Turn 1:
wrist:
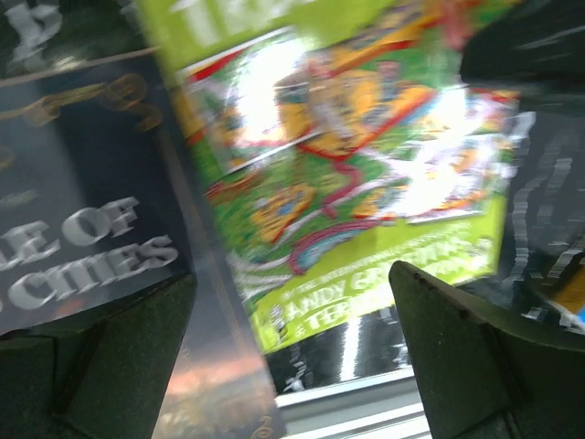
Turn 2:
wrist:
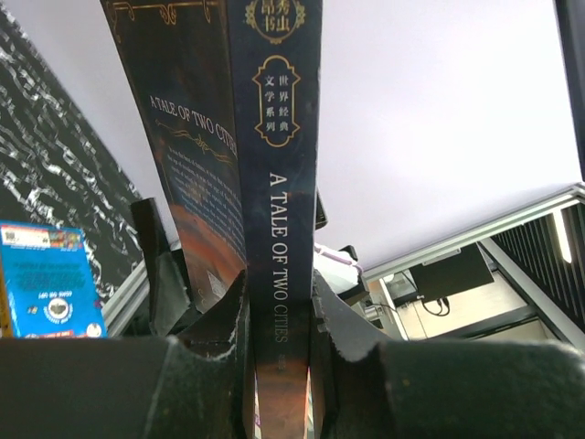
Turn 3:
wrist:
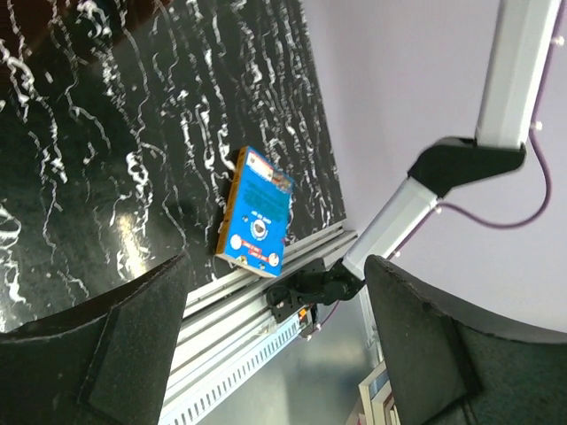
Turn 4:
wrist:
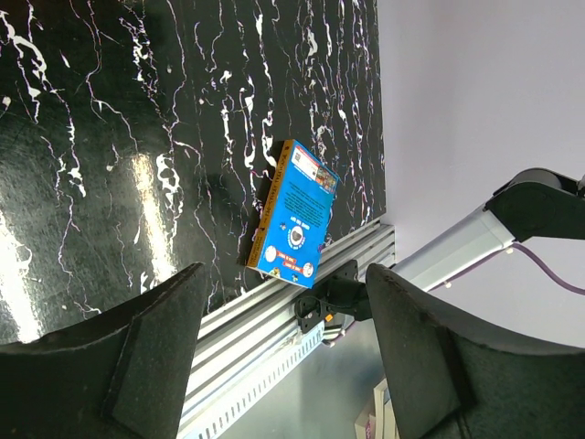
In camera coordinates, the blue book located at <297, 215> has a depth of 54.2 cm.
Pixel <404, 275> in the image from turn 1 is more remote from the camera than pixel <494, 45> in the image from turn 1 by 3.6 cm.
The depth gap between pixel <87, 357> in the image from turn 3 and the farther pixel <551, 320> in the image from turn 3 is 69.1 cm.
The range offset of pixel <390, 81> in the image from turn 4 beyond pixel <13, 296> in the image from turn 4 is 50.6 cm.
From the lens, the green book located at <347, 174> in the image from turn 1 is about 14.2 cm away.
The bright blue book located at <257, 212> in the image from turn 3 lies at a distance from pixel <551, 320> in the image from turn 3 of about 70.2 cm.
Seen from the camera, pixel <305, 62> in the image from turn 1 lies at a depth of 12.0 cm.
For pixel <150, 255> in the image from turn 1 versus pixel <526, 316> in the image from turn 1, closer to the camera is pixel <150, 255> in the image from turn 1.
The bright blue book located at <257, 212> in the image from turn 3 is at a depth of 59.4 cm.
